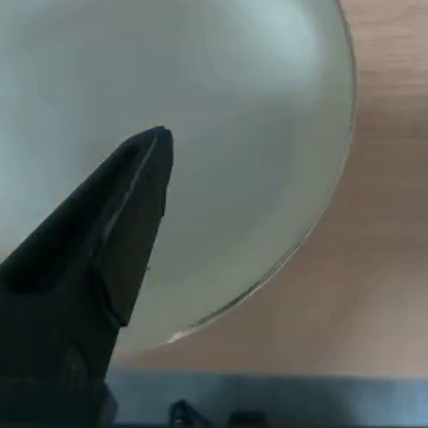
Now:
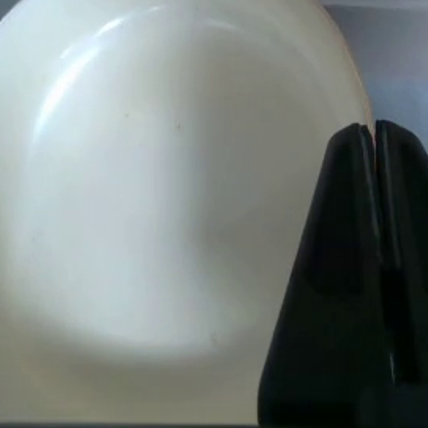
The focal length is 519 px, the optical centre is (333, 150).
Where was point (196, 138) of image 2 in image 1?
out of view
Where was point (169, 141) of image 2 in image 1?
out of view
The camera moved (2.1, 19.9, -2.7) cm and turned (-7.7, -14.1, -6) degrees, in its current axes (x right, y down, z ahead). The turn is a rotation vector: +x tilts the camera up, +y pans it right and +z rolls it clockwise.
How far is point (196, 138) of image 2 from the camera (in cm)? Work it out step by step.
Match in image 1: out of view, so can't triangulate
Depth ≈ 17.7 cm
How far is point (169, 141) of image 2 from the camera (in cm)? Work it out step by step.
Match in image 1: out of view, so can't triangulate
Depth ≈ 17.9 cm
